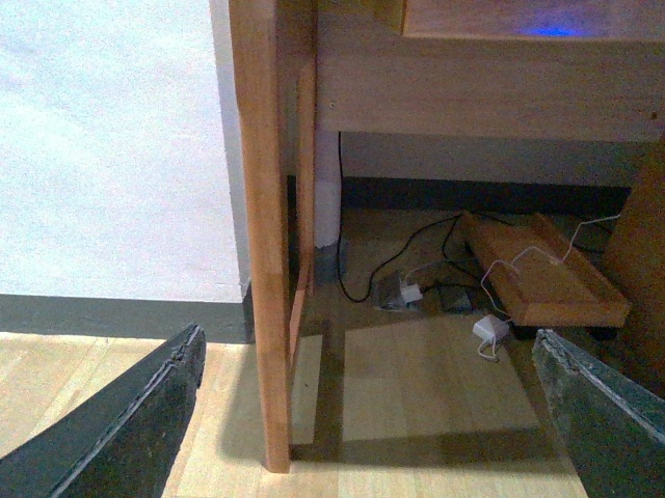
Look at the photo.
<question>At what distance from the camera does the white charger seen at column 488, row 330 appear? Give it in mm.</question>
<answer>The z-distance from the camera to the white charger seen at column 488, row 330 is 910 mm.</answer>
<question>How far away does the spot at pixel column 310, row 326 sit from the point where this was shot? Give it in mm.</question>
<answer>The spot at pixel column 310, row 326 lies at roughly 936 mm from the camera.</answer>
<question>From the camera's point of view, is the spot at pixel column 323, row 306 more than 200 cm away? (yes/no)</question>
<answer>No</answer>
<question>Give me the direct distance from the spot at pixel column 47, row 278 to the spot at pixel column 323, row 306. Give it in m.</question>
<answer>A string stretched from the spot at pixel column 47, row 278 to the spot at pixel column 323, row 306 would measure 0.576 m.</answer>
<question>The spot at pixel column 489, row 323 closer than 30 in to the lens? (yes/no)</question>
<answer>No</answer>
